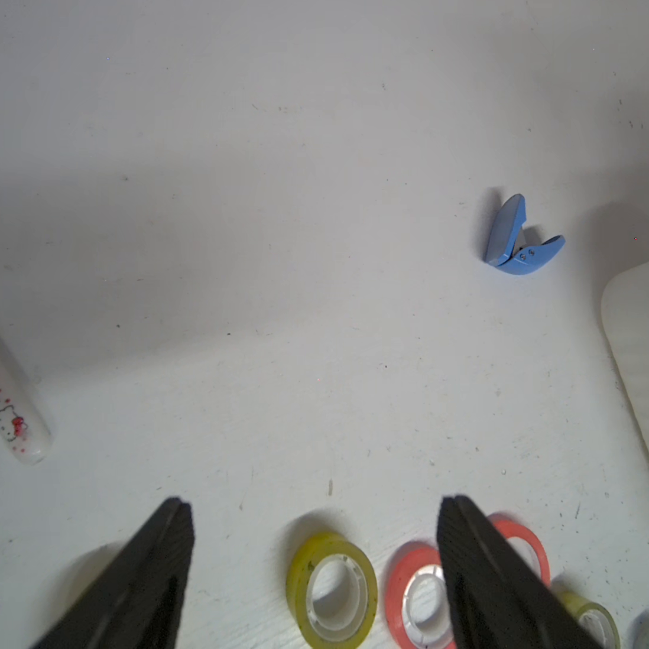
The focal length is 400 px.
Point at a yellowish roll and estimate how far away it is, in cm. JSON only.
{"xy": [331, 568], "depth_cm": 22.2}
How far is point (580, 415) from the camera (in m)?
0.305
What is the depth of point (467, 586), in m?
0.079
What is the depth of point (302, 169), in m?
0.277
